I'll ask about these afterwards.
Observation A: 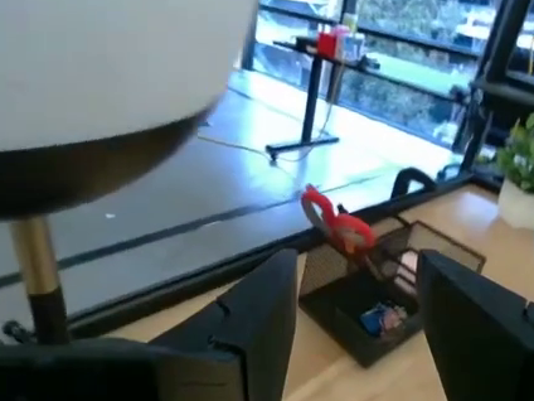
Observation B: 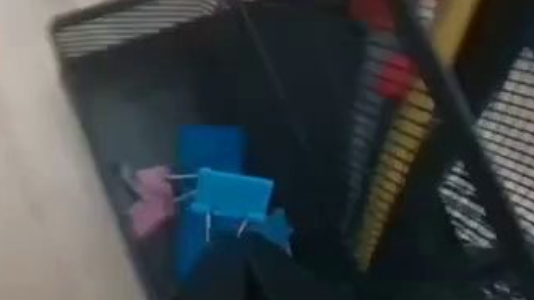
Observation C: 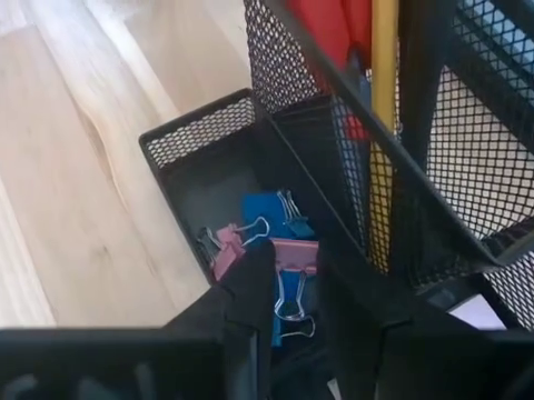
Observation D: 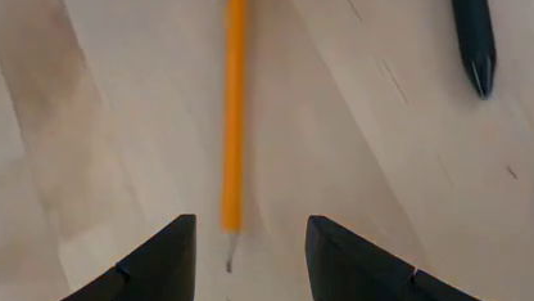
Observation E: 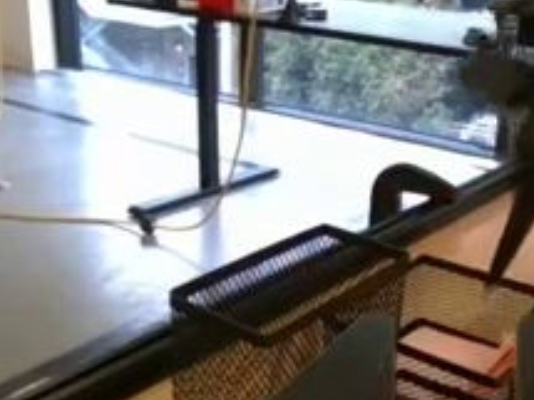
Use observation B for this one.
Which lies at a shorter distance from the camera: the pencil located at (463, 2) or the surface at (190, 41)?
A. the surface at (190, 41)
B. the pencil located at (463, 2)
B. the pencil located at (463, 2)
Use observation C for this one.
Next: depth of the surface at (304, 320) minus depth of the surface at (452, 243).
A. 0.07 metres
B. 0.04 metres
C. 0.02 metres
A. 0.07 metres
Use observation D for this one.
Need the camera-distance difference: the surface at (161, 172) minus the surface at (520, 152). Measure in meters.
0.03 metres
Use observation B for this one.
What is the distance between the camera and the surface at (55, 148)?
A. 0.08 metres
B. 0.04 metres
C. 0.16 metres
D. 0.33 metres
C. 0.16 metres
